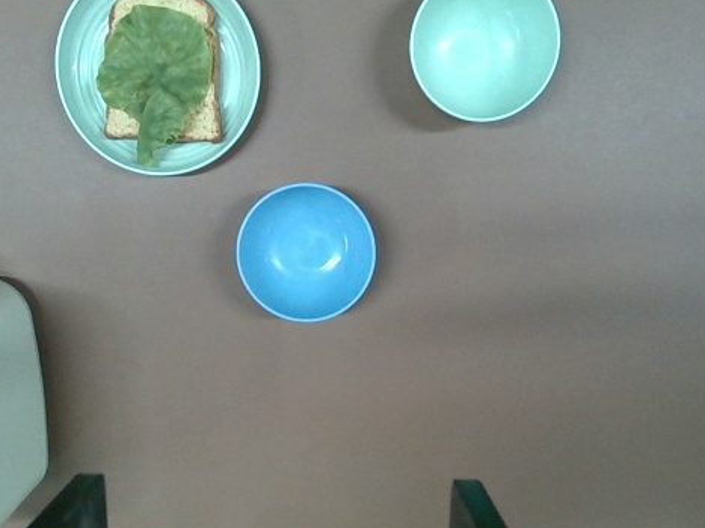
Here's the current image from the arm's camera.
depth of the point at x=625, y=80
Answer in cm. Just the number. 60.6
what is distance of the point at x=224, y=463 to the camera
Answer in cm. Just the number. 65.2
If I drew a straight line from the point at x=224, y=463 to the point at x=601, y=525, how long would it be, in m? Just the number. 0.445
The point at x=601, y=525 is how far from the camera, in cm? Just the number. 68.4
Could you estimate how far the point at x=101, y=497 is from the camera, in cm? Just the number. 14.4
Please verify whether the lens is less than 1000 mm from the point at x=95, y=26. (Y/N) Y
